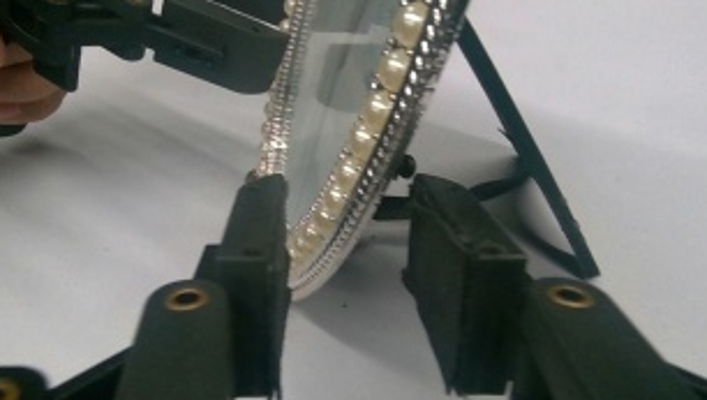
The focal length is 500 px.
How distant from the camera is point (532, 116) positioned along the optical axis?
24.4cm

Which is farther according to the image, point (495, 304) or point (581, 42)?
point (581, 42)

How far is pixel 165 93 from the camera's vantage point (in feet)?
0.864

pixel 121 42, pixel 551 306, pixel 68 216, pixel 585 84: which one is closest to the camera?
pixel 551 306

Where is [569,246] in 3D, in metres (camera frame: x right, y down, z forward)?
(0.080, 0.017, 0.195)

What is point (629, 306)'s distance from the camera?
0.178m

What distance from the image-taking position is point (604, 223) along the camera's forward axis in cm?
20.2

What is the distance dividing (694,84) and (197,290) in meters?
0.276

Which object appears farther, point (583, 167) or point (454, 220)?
point (583, 167)

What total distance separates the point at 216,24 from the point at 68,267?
0.114 m

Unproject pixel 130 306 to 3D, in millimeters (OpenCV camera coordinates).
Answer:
(-81, 39, 177)

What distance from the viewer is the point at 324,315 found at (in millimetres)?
175

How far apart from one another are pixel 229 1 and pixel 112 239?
10.9cm

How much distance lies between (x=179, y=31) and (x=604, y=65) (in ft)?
0.720

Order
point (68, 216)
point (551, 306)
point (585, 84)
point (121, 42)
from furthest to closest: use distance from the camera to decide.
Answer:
point (585, 84), point (68, 216), point (121, 42), point (551, 306)

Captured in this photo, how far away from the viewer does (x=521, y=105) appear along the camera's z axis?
0.821 ft

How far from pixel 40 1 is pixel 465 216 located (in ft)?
0.398

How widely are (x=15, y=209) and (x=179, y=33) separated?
125 mm

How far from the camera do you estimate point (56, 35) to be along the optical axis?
13.2 centimetres

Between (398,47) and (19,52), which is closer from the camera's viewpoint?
(398,47)

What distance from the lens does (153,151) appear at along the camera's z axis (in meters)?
0.233

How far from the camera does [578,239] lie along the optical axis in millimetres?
186

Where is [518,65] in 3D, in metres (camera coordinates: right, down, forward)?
(0.087, -0.071, 0.272)
